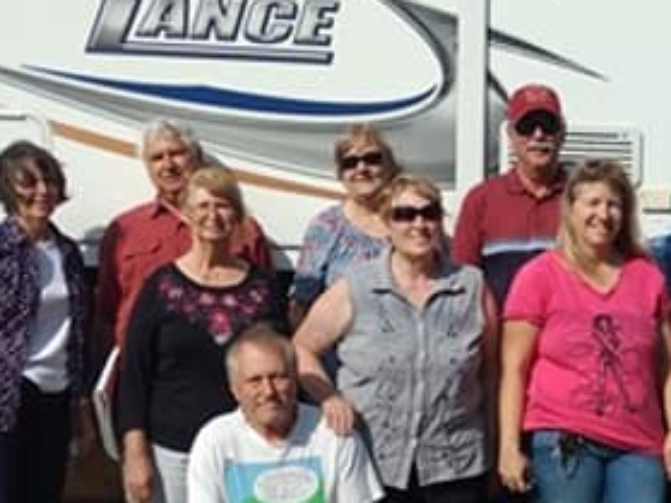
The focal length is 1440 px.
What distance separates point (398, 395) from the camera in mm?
4054

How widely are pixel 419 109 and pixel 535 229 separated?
2.66ft

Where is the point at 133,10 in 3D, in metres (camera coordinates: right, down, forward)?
(-0.67, -0.81, 4.99)

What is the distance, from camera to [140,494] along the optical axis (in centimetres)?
431

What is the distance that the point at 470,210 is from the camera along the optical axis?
177 inches

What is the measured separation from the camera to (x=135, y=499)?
14.2ft

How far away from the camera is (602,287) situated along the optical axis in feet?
12.9

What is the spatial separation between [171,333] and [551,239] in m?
1.17

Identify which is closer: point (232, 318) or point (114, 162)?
point (232, 318)

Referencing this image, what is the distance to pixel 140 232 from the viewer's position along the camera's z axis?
474cm

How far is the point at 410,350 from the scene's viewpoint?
13.2ft

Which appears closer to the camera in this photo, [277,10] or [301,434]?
[301,434]

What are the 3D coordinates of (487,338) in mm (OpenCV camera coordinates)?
(428, 246, 4085)

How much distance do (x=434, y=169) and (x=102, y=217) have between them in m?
1.13

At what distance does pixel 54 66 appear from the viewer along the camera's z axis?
501 centimetres

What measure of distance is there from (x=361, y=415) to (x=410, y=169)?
49.0 inches

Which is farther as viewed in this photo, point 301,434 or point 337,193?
point 337,193

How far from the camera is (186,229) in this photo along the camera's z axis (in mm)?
4698

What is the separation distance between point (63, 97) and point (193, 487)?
162cm

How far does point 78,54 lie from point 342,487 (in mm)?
1869

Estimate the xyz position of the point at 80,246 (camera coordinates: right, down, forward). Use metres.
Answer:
(-0.83, -0.02, 4.96)
